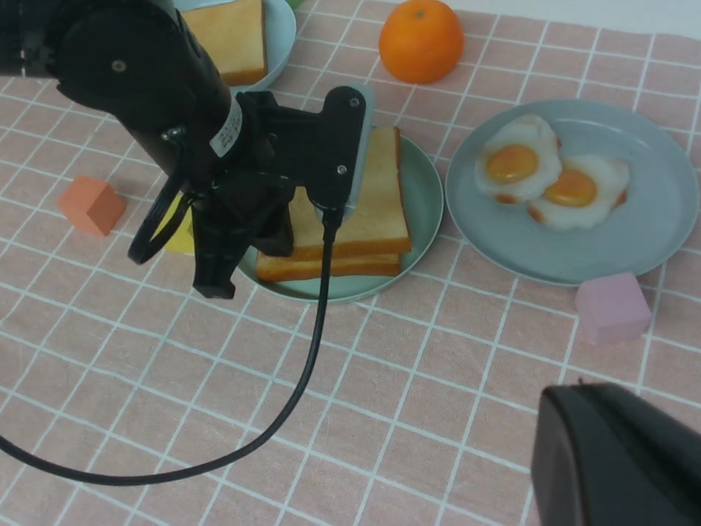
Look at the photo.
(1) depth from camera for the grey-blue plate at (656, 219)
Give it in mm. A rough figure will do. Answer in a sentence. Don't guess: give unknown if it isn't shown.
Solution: The range from the camera to the grey-blue plate at (656, 219) is 522 millimeters.
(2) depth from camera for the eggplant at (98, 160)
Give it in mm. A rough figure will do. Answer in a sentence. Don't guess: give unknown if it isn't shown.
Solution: unknown
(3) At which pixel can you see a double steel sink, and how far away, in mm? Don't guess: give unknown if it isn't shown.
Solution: unknown
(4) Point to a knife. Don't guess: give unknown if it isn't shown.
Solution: unknown
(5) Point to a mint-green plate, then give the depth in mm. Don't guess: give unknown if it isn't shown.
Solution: (423, 212), 549 millimeters
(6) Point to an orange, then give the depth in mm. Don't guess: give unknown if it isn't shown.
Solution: (420, 41), 599 millimeters
